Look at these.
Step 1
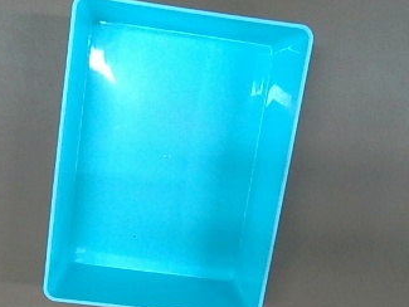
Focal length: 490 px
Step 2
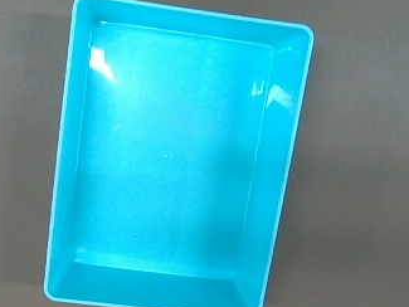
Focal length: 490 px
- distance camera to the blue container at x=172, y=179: 61.2 centimetres
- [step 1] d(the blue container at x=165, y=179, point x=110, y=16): 20.2 centimetres
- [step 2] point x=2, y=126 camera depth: 57.3 centimetres
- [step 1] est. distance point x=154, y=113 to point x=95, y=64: 9.2 centimetres
